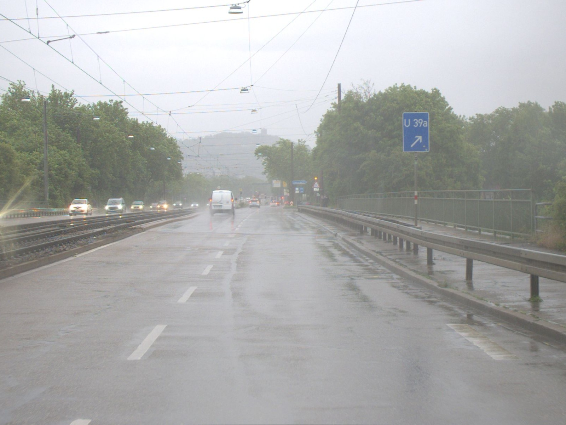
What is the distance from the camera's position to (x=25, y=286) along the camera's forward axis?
19.5 metres

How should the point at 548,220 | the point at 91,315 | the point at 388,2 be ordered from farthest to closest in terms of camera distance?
the point at 548,220
the point at 388,2
the point at 91,315

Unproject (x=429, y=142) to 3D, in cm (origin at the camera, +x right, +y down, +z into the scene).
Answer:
(333, -157, 2757)

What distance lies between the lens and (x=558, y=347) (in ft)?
39.8

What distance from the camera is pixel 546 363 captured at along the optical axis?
11155mm

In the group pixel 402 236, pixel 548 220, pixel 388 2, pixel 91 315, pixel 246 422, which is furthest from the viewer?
pixel 402 236

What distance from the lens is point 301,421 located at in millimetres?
8121

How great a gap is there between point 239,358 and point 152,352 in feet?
3.22

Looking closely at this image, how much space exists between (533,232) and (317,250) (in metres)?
5.65

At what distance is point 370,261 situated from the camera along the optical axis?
91.1 ft

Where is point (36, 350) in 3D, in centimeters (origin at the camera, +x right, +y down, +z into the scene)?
(-236, 131, 1160)

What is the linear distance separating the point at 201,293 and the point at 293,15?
10873mm

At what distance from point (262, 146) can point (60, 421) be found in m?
19.9

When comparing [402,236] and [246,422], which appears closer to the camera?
[246,422]

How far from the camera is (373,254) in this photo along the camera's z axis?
27714 mm

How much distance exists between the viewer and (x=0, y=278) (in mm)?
20361

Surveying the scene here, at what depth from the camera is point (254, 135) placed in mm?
27751

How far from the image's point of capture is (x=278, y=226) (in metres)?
27.9

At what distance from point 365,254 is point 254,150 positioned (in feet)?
11.4

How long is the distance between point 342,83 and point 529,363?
17.2m

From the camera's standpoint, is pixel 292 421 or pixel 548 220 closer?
pixel 292 421

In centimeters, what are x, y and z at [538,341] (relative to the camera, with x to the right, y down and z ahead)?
(268, 135, 1271)
